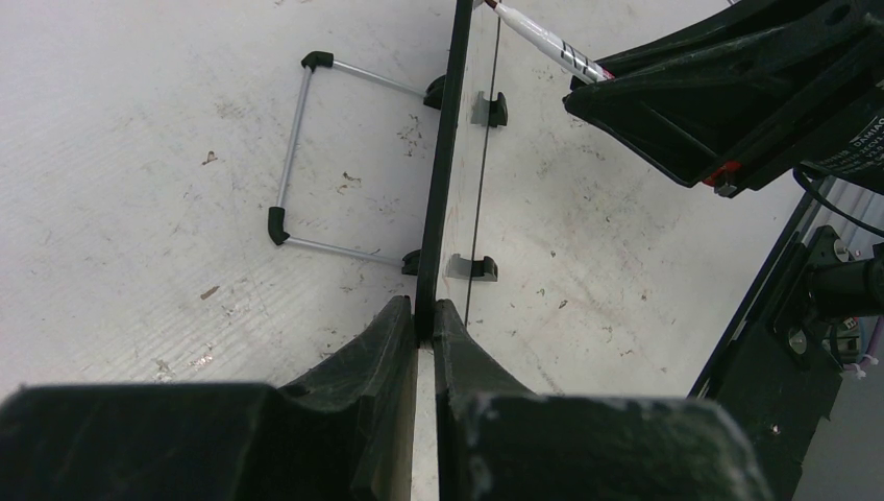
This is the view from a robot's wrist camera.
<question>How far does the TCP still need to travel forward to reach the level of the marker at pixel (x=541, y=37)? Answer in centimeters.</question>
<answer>14 cm</answer>
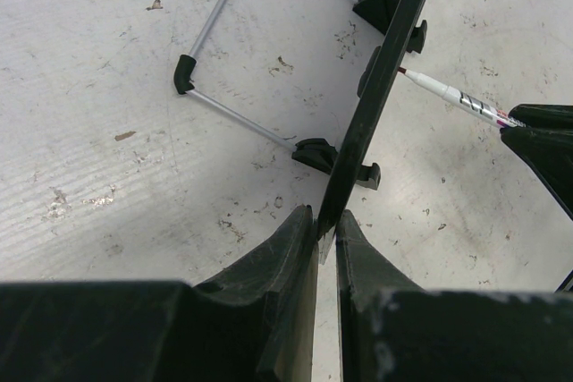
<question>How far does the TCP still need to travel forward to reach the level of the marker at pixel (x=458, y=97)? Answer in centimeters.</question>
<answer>12 cm</answer>
